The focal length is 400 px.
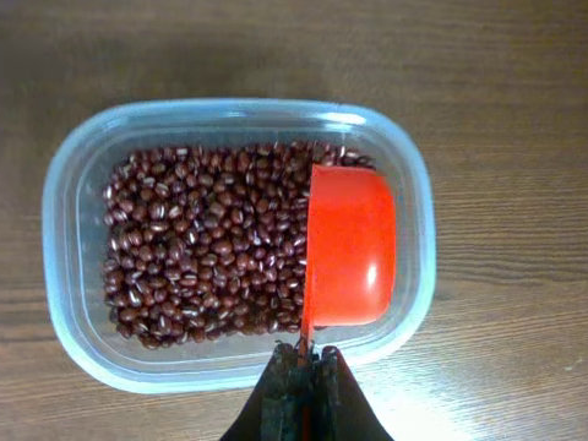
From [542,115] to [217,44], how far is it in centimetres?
23.5

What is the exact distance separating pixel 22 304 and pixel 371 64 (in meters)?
0.25

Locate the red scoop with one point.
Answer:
[347,245]

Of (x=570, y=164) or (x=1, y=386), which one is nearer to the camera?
(x=1, y=386)

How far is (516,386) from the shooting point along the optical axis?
271mm

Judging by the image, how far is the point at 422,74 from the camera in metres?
0.27

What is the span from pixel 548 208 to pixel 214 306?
0.25 metres

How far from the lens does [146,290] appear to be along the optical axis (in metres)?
0.18

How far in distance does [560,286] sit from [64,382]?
327mm

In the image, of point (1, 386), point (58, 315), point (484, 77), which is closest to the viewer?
point (58, 315)

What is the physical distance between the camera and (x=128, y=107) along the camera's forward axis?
157mm

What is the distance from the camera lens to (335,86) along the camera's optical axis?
252mm

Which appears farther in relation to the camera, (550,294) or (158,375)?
(550,294)

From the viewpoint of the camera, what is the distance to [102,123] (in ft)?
0.51

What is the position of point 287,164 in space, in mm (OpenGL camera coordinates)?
(-3, 27, -193)

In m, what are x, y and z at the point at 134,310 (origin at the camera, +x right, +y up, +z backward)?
(-0.069, -0.039, -0.176)

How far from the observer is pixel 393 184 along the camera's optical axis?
19.2cm

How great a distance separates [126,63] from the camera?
0.23m
